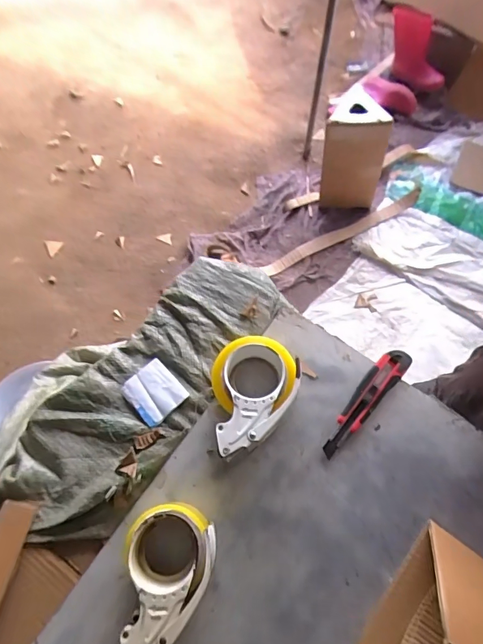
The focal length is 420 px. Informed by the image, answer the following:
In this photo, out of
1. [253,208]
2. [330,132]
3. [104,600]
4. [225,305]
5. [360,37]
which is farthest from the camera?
[360,37]

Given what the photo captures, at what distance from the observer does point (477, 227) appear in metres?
1.475

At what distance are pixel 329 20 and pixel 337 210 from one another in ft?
2.046

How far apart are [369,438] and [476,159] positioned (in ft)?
4.718

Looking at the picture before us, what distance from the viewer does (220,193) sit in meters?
1.696

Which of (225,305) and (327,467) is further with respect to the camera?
(225,305)

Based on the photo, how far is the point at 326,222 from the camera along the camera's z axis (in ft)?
5.088

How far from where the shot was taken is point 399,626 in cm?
49.2

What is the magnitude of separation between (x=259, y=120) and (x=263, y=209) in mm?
503

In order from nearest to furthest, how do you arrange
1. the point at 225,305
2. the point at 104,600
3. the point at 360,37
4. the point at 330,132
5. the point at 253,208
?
the point at 104,600, the point at 225,305, the point at 330,132, the point at 253,208, the point at 360,37

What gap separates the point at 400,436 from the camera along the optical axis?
1.859ft

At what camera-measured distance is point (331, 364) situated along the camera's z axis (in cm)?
60.1

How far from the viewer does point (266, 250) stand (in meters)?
1.567

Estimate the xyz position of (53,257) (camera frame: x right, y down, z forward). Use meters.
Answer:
(-0.709, -0.242, 1.576)

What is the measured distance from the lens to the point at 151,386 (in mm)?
597

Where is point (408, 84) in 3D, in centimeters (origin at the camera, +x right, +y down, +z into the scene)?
(65.8, -93.4, 164.5)

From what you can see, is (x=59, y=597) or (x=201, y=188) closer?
(x=59, y=597)

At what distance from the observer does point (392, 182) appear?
5.238 ft

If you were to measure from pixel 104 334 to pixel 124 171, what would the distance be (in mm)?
702

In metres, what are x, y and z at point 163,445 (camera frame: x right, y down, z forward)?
(-0.105, 0.166, 0.563)

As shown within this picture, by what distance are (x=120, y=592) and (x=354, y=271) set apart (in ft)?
3.949

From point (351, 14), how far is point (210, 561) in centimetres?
239.9

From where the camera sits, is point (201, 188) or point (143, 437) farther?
point (201, 188)
